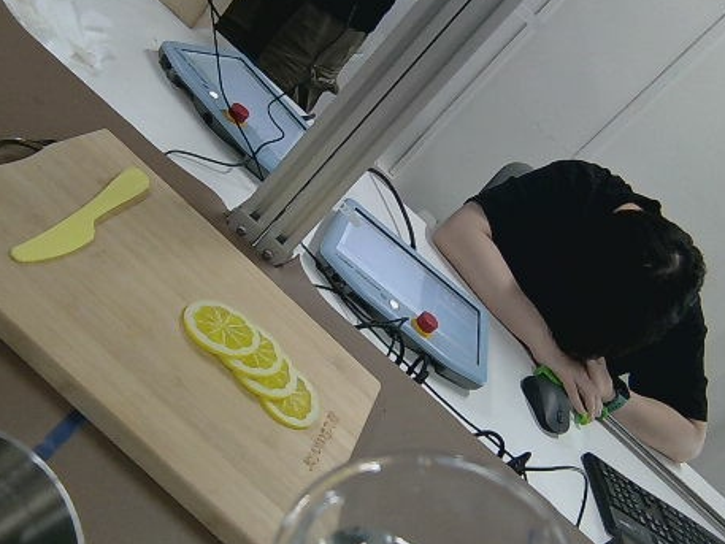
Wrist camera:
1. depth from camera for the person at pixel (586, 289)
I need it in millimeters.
1253 mm
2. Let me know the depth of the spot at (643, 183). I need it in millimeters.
2469 mm
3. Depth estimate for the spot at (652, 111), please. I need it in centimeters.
237.6 cm
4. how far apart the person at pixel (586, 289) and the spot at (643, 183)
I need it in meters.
1.379 m
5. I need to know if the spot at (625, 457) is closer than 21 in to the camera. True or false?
false
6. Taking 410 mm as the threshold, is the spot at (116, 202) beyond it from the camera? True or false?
true
